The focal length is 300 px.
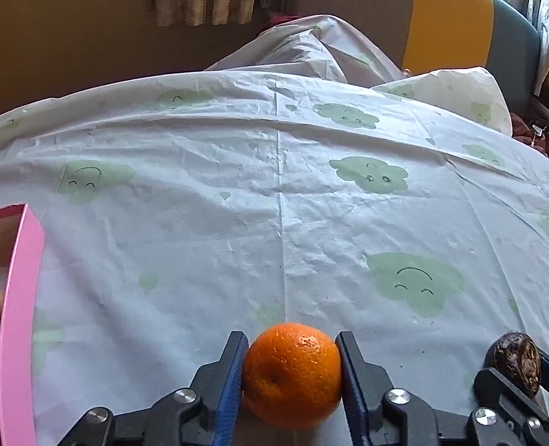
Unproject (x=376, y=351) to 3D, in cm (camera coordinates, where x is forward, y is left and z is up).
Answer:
(13.1, -5.0, -6.2)

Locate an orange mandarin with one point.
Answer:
(292, 378)

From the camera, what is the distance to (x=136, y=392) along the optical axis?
0.344ft

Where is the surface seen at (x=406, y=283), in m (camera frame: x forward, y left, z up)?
(0.161, -0.078, -0.034)

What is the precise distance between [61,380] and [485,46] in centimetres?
135.4

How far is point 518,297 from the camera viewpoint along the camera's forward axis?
0.525 ft

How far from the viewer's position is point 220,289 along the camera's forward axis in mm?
146

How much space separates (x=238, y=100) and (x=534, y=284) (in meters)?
0.315

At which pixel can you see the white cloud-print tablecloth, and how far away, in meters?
(297,212), 0.188 meters

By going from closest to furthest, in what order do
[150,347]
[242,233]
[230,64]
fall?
[150,347] → [242,233] → [230,64]

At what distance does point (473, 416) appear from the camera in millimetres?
54

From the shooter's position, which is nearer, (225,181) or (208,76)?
(225,181)

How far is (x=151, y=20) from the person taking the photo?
0.827 meters

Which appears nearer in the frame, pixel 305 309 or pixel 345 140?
pixel 305 309

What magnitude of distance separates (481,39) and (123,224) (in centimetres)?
125.8

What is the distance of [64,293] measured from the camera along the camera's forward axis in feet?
0.431

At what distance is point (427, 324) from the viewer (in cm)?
14.3

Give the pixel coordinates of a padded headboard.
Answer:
(395,8)

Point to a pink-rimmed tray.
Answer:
[23, 310]

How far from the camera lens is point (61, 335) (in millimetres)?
115
